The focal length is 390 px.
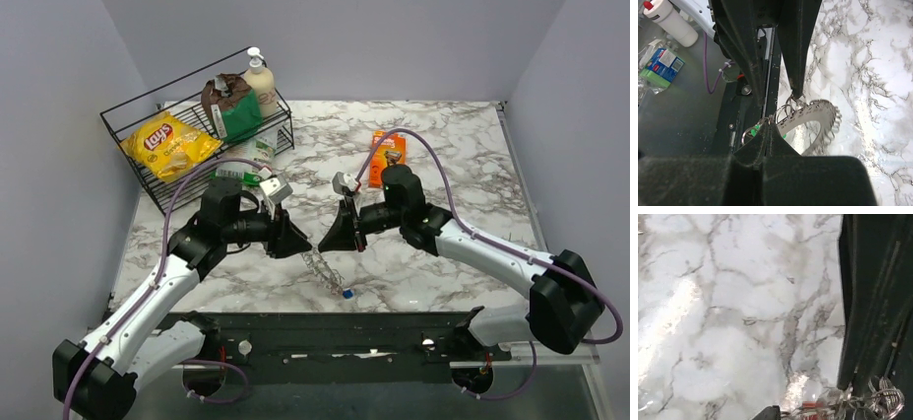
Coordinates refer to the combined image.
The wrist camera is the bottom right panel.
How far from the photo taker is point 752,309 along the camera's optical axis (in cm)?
39.0

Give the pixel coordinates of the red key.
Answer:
(815, 419)

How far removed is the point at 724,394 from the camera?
347mm

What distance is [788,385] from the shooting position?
37.1 cm

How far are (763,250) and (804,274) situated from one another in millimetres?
49

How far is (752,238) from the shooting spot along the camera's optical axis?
424mm

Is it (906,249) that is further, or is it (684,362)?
(684,362)

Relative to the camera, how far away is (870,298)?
14.1 cm

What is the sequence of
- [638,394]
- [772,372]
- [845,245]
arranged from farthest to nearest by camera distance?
1. [772,372]
2. [638,394]
3. [845,245]

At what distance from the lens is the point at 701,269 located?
1.278ft

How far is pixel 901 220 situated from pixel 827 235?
0.34m

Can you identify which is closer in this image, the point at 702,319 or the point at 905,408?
the point at 702,319

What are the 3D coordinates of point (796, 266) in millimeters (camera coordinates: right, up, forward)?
(23, 53, 429)

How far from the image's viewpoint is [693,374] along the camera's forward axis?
0.35m

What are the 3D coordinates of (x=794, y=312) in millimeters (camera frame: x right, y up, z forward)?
(20, 4, 405)

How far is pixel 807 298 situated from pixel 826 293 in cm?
2.5

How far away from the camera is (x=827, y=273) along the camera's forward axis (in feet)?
1.44

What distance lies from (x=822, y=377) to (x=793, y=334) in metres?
0.05
